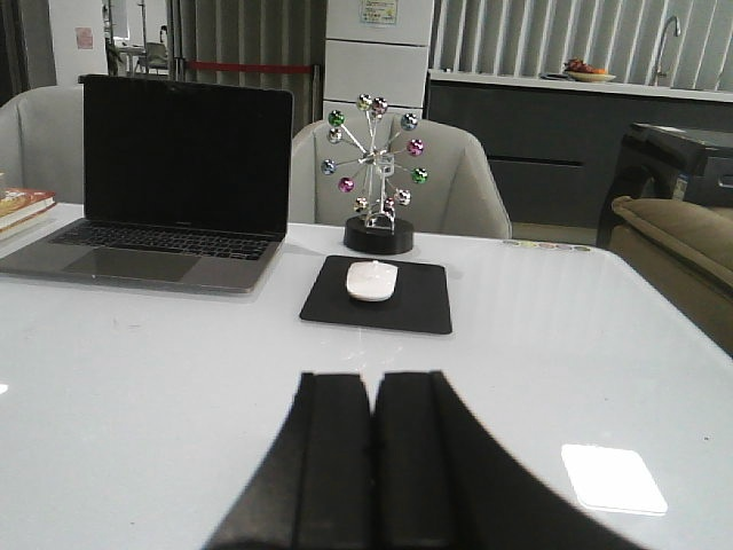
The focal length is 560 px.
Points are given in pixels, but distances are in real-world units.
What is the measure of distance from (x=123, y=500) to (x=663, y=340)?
0.539 metres

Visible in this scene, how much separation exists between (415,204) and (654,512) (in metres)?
0.709

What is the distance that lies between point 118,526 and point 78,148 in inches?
41.63

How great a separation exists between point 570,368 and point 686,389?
0.100 meters

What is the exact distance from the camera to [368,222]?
0.827 meters

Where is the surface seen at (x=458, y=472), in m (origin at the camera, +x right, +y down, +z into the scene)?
(0.014, 0.031, 0.084)

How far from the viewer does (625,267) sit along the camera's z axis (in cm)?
81.4

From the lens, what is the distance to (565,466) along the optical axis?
1.350ft

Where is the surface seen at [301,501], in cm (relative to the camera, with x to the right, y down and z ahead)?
(-0.8, 3.3, 7.9)

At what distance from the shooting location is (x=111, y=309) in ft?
1.933

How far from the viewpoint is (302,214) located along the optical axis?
100.3 cm

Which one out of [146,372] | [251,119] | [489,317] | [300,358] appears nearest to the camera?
[146,372]

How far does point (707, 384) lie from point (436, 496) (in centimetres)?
55.0

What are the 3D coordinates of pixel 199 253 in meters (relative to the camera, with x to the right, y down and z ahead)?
(-0.212, -0.010, 0.734)

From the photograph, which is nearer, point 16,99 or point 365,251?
point 365,251

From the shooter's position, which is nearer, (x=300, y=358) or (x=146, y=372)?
(x=146, y=372)

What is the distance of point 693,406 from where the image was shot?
495 millimetres

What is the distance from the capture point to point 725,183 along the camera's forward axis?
5.113ft

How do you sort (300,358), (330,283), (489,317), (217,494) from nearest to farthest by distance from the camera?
1. (217,494)
2. (300,358)
3. (489,317)
4. (330,283)

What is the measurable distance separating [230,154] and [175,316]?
308 mm

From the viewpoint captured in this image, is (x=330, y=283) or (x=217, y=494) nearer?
(x=217, y=494)

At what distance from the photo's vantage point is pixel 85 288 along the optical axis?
63.0 cm

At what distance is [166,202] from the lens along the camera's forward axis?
82.8cm
